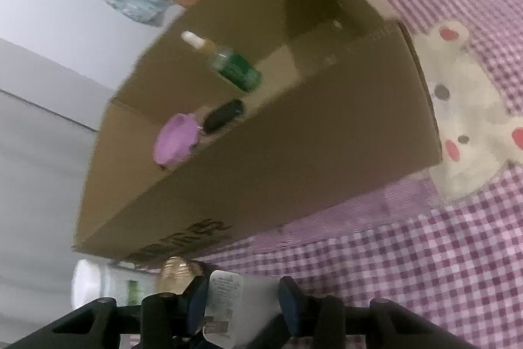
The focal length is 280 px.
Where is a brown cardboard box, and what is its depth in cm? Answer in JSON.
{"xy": [338, 120], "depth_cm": 10.7}
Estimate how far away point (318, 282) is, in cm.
18.0
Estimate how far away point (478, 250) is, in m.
0.11
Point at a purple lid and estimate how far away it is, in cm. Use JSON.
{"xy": [179, 134], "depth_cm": 34.9}
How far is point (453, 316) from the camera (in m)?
0.12
